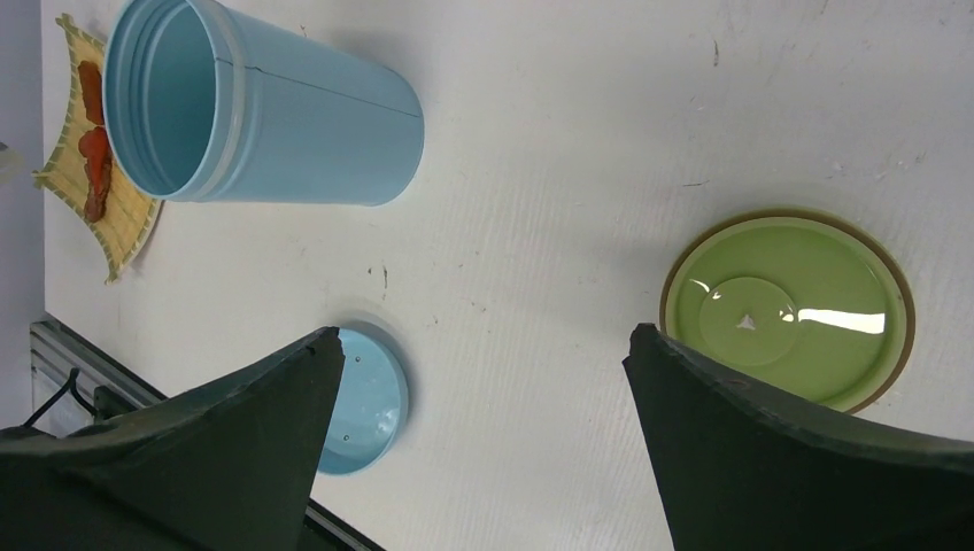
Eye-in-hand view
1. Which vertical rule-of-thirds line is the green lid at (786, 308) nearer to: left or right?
Right.
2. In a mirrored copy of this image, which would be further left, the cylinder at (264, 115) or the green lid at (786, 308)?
The green lid.
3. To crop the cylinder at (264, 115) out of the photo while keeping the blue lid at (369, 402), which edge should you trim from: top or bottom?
Top.
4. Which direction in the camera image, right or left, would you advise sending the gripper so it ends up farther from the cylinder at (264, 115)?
Right.
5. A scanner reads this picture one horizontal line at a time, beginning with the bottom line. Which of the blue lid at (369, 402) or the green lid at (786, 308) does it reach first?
The blue lid.
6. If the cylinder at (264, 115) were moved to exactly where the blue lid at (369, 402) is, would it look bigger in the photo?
No.
